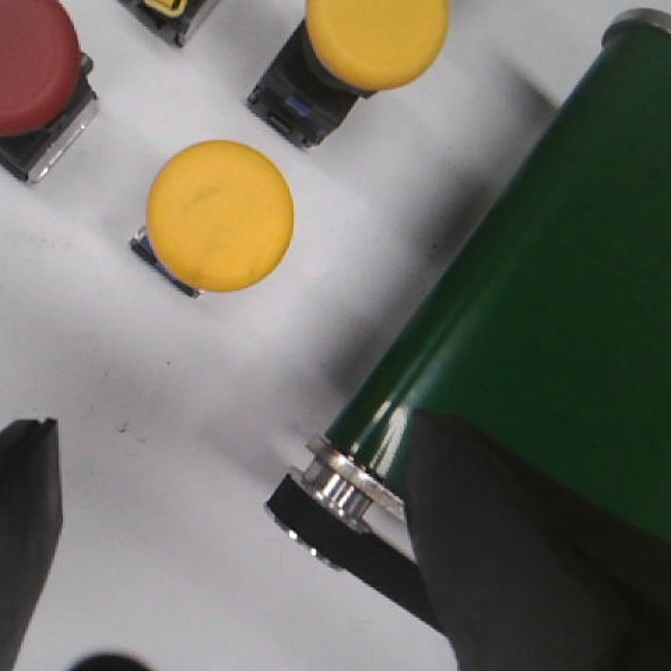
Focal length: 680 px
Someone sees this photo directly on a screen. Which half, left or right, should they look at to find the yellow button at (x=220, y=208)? left
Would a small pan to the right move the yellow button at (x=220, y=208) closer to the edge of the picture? yes
